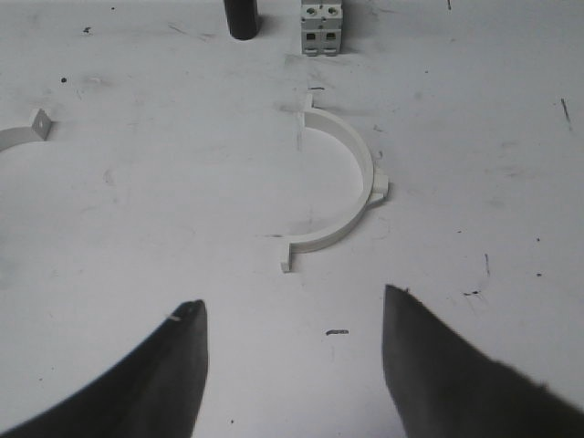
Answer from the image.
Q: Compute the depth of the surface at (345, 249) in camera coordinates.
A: Approximately 33.6 cm
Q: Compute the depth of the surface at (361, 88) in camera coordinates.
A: Approximately 40.4 cm
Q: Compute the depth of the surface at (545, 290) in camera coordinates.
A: Approximately 31.6 cm
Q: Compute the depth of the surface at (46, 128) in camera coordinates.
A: Approximately 39.3 cm
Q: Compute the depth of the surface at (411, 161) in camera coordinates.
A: Approximately 36.9 cm
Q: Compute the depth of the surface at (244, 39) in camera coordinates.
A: Approximately 43.5 cm
